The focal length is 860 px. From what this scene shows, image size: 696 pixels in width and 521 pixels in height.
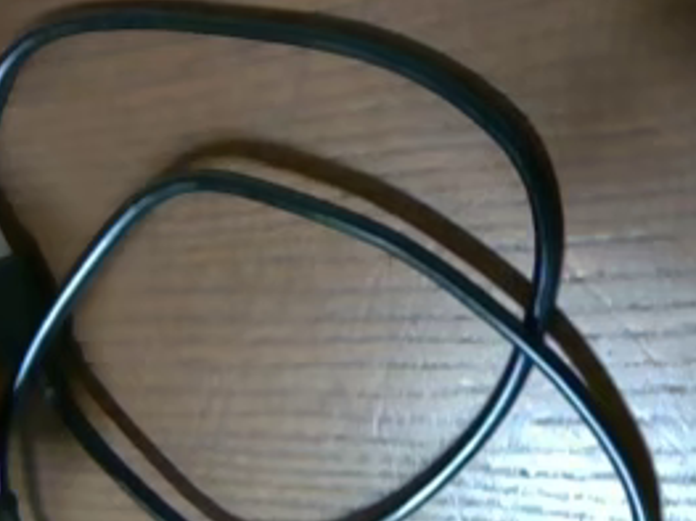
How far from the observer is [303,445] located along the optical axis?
0.181 metres

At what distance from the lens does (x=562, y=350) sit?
5.96 inches

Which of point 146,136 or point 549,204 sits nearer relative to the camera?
point 549,204

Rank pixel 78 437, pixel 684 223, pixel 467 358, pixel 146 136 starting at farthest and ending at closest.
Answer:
pixel 78 437 → pixel 146 136 → pixel 467 358 → pixel 684 223

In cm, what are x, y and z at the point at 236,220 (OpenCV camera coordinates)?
(-2.1, -0.8, 17.7)

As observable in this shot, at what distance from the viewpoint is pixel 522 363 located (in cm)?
15.4

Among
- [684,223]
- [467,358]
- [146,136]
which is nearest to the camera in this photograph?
[684,223]

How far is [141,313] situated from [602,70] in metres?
0.109

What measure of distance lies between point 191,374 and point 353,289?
0.045 meters

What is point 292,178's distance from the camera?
0.557 feet

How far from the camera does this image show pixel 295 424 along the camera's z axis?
0.592 ft

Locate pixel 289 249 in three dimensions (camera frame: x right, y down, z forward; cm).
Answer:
(-1.1, -0.2, 17.3)

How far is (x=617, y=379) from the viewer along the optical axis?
14.8cm

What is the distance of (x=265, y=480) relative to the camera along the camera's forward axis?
0.613 feet

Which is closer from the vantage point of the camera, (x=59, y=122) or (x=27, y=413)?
(x=59, y=122)

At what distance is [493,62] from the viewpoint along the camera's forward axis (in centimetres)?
14.8

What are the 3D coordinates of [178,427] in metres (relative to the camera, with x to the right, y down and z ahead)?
(-0.036, 0.037, 0.194)

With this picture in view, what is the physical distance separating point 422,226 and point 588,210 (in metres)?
0.031

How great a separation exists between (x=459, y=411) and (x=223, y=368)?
53 mm

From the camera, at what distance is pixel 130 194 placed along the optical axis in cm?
18.8

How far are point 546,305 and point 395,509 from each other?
5.3 centimetres

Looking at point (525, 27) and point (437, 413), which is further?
point (437, 413)
